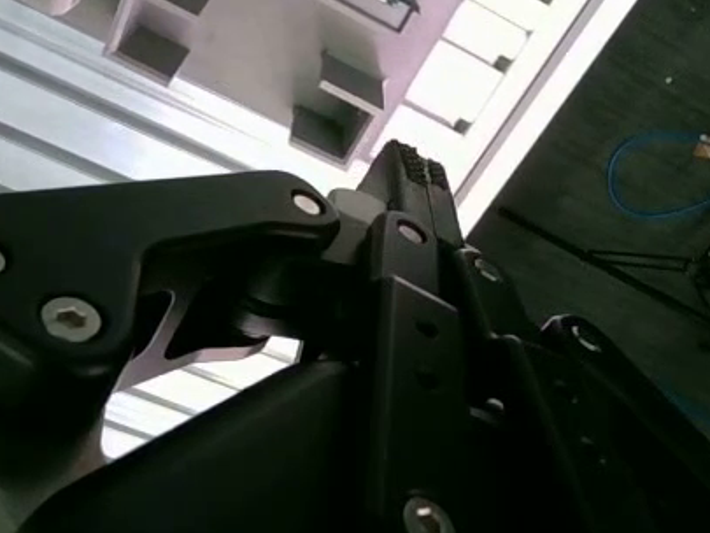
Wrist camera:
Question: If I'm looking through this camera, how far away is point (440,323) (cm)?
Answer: approximately 9.9 centimetres

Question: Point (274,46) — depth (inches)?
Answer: approximately 13.6 inches

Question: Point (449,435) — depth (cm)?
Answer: approximately 7.9 centimetres

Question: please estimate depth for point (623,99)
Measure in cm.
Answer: approximately 125.1 centimetres

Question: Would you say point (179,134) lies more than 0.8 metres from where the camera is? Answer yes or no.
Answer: no

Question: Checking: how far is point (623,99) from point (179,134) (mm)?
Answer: approximately 1076 millimetres

